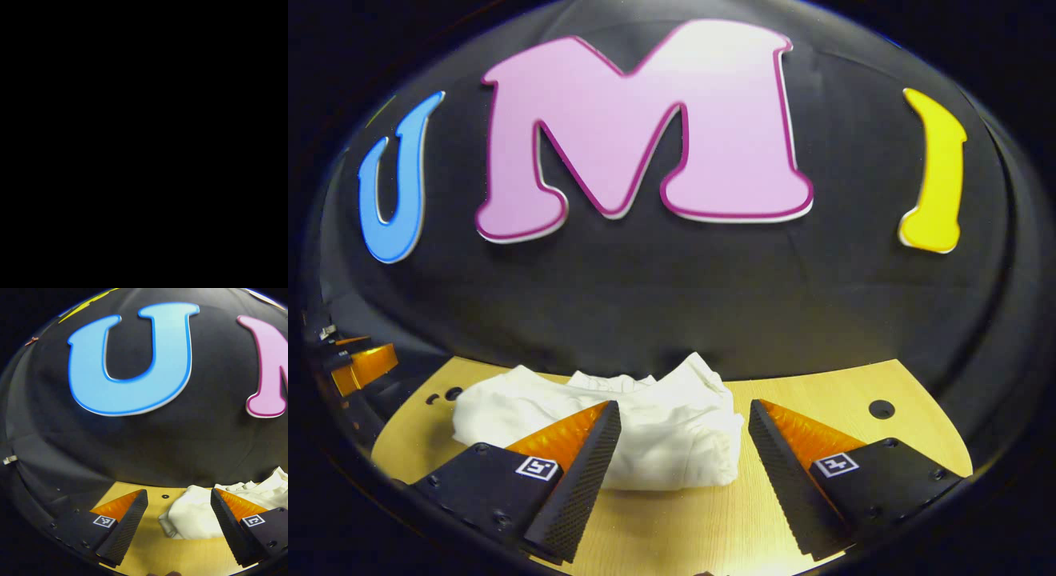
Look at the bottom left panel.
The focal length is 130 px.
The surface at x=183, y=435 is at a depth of 11.3 in.
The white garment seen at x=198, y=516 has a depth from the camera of 9.9 in.
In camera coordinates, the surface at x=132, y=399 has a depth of 10.6 in.
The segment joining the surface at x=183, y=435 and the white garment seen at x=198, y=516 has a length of 10.1 in.
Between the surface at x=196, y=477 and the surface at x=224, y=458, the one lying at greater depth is the surface at x=196, y=477.
